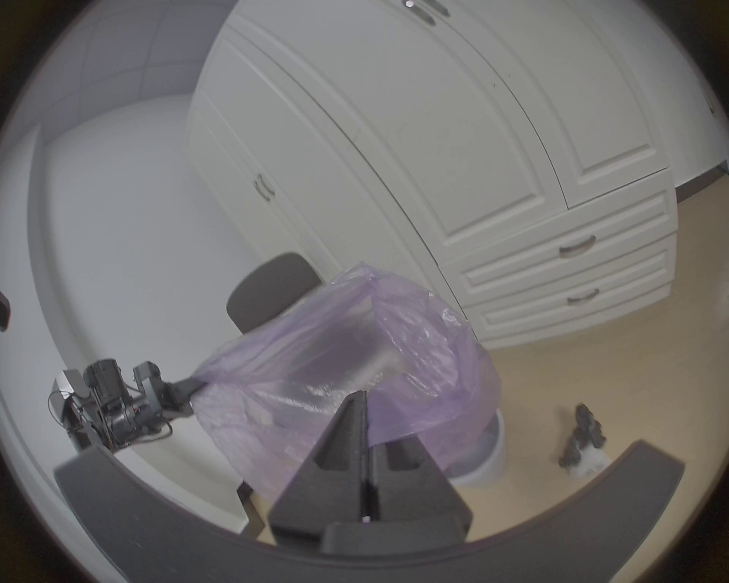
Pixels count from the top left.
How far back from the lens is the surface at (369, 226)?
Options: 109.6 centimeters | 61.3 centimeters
61.3 centimeters
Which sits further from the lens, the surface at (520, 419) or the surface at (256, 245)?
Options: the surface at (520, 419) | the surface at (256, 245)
the surface at (256, 245)
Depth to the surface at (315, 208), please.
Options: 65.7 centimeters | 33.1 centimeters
65.7 centimeters
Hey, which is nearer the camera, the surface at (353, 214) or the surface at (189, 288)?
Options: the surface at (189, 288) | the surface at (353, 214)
the surface at (353, 214)
